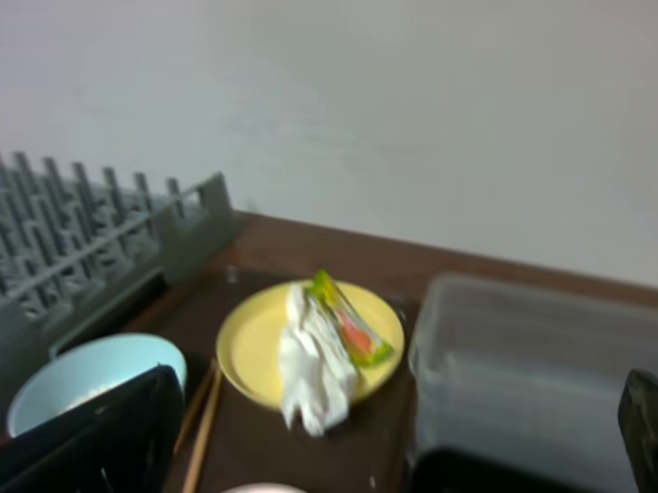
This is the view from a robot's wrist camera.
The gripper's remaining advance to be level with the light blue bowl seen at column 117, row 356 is 9.7 inches.
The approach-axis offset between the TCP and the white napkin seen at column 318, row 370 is 9.7 inches.
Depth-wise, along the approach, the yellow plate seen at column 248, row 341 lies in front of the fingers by 12.0 inches.
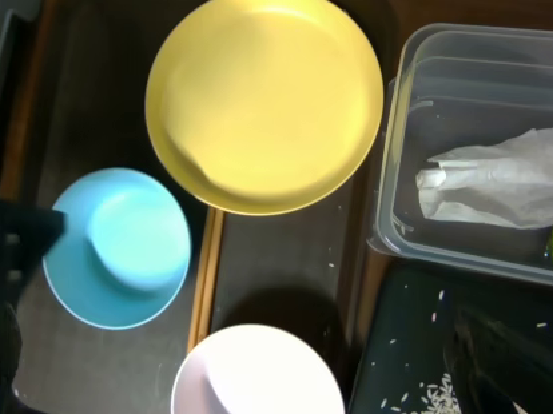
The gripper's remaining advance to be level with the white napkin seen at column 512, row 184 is 7.9 inches.
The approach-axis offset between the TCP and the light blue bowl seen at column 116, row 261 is 9.3 inches.
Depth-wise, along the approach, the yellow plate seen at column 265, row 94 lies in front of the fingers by 11.2 inches.
